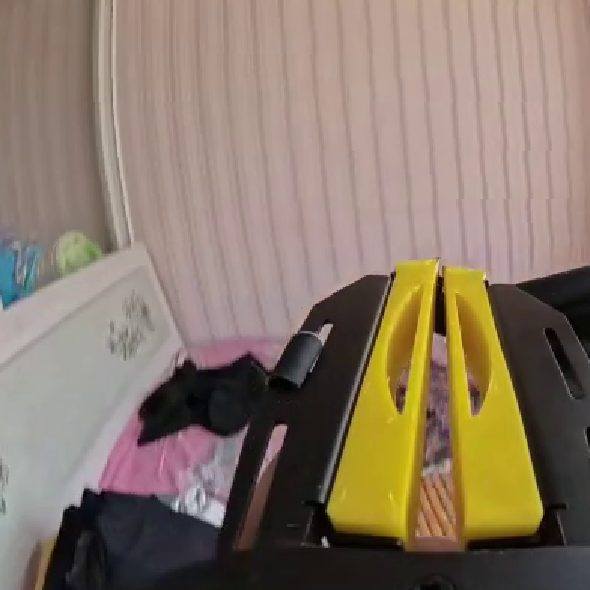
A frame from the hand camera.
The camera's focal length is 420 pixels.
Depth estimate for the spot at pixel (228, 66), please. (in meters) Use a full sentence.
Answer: Measured from the camera, the spot at pixel (228, 66) is 1.955 m away.
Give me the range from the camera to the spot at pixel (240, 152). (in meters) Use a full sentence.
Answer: The spot at pixel (240, 152) has a depth from the camera of 2.112 m.
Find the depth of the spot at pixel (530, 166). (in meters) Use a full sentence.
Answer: The distance between the lens and the spot at pixel (530, 166) is 2.103 m.
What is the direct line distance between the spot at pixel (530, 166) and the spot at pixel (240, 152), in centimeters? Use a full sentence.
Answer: The actual distance between the spot at pixel (530, 166) and the spot at pixel (240, 152) is close to 163.2 cm.
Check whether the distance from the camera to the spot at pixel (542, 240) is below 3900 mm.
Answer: Yes
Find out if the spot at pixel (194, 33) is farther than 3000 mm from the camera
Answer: No
